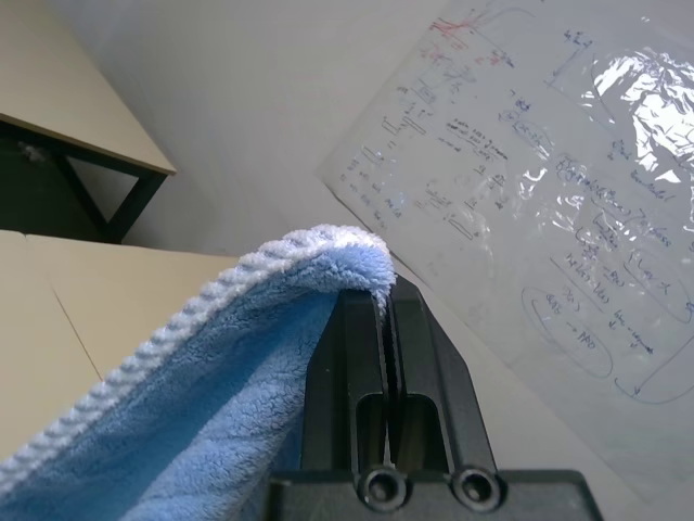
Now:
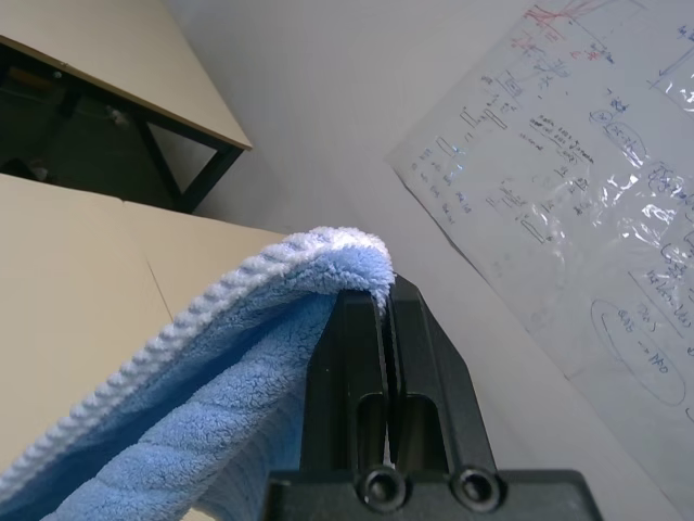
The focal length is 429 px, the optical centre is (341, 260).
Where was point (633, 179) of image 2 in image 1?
[543, 171]
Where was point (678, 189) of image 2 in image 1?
[582, 177]
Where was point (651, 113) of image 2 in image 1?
[551, 110]
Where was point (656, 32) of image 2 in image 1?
[545, 37]
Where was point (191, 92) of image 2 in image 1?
[103, 119]
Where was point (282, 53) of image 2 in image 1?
[202, 76]
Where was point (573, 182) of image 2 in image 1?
[491, 179]
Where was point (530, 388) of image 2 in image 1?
[476, 380]
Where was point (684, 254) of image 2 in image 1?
[596, 236]
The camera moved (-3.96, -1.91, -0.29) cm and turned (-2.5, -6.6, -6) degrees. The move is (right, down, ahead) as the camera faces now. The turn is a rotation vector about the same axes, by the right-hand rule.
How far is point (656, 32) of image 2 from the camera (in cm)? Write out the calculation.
Same point in image 1: (545, 37)
Lens distortion: small
Without the rotation = (545, 37) rotated by (2.5, 6.6, 6) degrees = (641, 24)
Shift in x = 641 − 656 = -15 px
Pixels from centre = 641 − 341 = 300 px
Depth = (focal length × move right − pixels from centre × move ahead) ÷ shift = (429 × (-3.96) − 300 × (-0.29)) ÷ (-15) = (-1698.84 − (-87)) ÷ (-15) = -1611.84 ÷ (-15) = 107.5 cm
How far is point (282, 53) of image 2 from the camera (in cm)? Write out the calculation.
Same point in image 1: (202, 76)
Lens distortion: small
Without the rotation = (202, 76) rotated by (2.5, 6.6, 6) degrees = (273, 48)
Shift in x = 273 − 282 = -9 px, too small to triangulate
Depth by eye ≈ 169.0 cm
